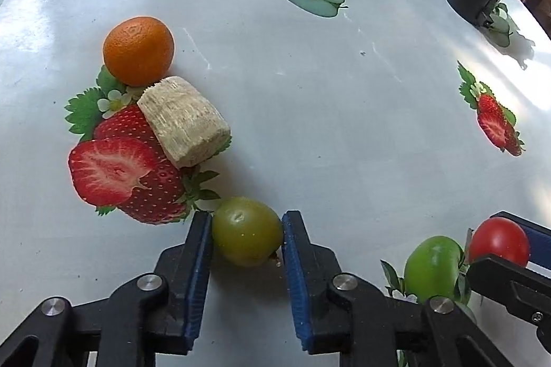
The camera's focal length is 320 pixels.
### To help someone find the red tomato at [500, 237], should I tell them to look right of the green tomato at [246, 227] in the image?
Yes

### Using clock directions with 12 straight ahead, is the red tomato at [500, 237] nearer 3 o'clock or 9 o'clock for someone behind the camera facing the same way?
3 o'clock

